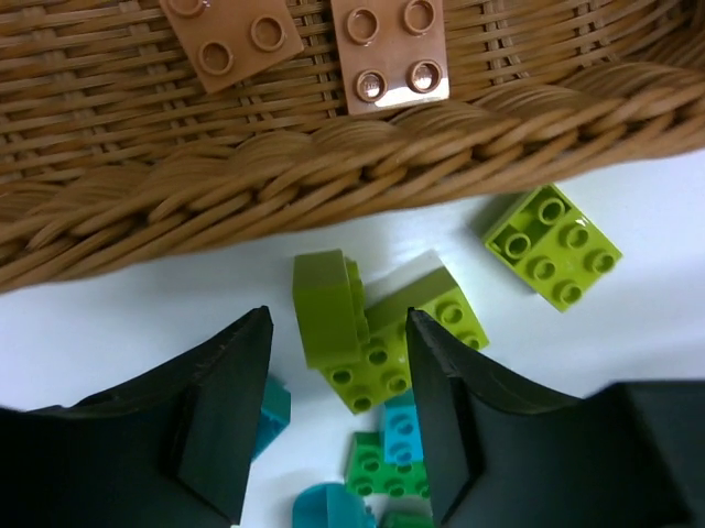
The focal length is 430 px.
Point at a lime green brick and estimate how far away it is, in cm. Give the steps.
Location: (544, 239)
Edge pixels: (521, 277), (584, 215)
Apparent span = sqrt((584 - 521)**2 + (277 - 215)**2) = 88 px
True span ~ 3.1 cm
Depth = focal length * true span / apparent span = 430 * 3.1 / 88 = 15.1 cm
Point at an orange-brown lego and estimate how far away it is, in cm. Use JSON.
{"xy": [234, 39], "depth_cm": 12.0}
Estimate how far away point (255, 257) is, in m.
0.165
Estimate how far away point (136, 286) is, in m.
0.165
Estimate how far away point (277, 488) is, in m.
0.215
